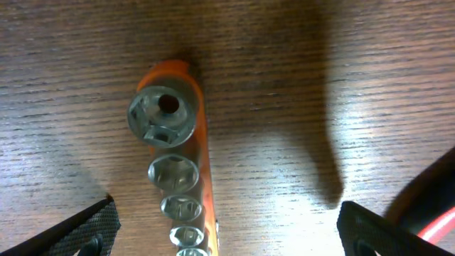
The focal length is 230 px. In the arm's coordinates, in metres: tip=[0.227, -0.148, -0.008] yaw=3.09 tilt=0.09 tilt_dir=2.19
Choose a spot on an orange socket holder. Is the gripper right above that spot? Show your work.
Orange socket holder: at (174, 68)
Spot straight below the gripper: (224, 205)
Gap right in the image ≈ -0.014 m
Gap up in the image ≈ 0.060 m
Image right, in the arm's axes = (cos(yaw), sin(yaw)) = (cos(3.09), sin(3.09)) = (-0.999, 0.052)
Image up, in the arm's axes = (-sin(yaw), cos(yaw)) = (-0.052, -0.999)
Move = gap right × image right + gap up × image up = -0.014 × (-0.999, 0.052) + 0.060 × (-0.052, -0.999) = (0.011, -0.061) m
Target = tip + move = (0.227, -0.148) + (0.011, -0.061) = (0.238, -0.209) m
Length of the move = √(0.011² + (-0.061)²) = 0.062 m
Lined up (within 0.02 m)? 0.062 ≥ 0.02, so no
